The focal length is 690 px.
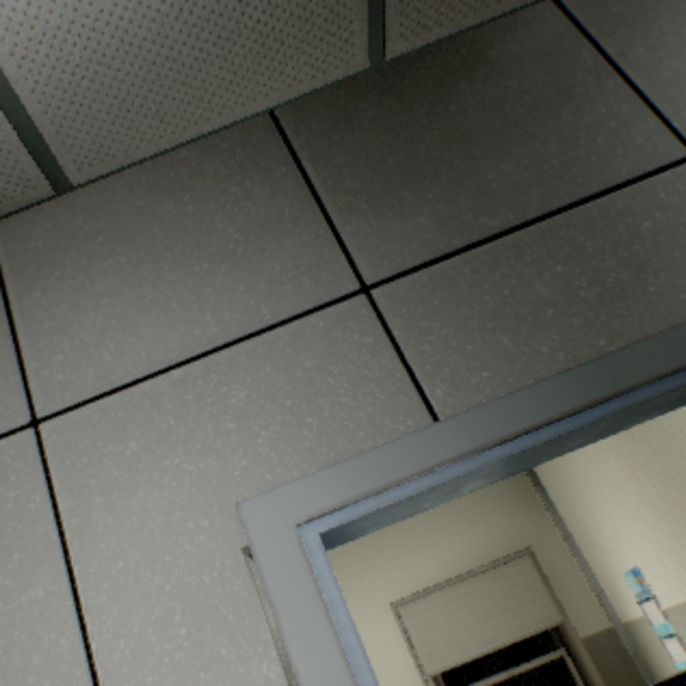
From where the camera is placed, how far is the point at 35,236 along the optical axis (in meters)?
1.97

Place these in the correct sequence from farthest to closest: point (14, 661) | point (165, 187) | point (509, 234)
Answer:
point (165, 187)
point (509, 234)
point (14, 661)

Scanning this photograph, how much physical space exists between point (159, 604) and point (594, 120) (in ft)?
5.55

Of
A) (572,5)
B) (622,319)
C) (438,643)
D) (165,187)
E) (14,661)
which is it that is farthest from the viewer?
(438,643)

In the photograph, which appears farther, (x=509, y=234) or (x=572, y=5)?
(x=572, y=5)

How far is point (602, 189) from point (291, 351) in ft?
2.99

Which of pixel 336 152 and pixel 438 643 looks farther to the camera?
pixel 438 643

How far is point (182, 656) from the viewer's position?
4.63 ft

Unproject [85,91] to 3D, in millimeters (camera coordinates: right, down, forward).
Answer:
(-679, -648, 1787)

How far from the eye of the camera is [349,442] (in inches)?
63.8

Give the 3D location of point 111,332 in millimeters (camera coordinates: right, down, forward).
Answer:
(-627, -25, 1802)

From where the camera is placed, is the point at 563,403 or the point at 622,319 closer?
the point at 563,403

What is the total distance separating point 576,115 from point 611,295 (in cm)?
57

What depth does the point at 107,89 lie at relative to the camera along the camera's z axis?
71.3 inches

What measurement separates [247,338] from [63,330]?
515 millimetres

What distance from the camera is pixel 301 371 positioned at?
1.72 m

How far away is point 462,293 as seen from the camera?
1793 millimetres

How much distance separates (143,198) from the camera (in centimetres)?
201

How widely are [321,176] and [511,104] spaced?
22.5 inches

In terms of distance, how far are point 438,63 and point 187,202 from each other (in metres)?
0.85

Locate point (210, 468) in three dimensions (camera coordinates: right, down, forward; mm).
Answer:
(-321, 303, 1608)

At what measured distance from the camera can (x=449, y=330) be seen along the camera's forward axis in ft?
5.73

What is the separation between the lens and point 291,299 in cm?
181
